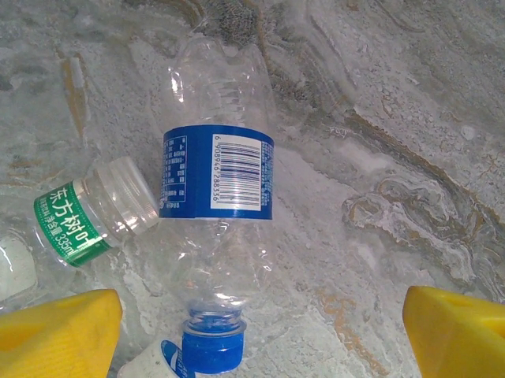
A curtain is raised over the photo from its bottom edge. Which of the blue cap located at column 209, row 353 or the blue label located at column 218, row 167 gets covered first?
The blue cap
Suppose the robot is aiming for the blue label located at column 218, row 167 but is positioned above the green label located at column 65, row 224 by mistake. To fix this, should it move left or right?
Right
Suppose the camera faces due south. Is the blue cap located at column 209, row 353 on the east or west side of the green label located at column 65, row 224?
West
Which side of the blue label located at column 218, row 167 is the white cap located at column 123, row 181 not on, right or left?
Right
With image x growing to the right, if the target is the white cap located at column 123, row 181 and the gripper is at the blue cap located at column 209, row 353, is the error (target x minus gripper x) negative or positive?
Negative
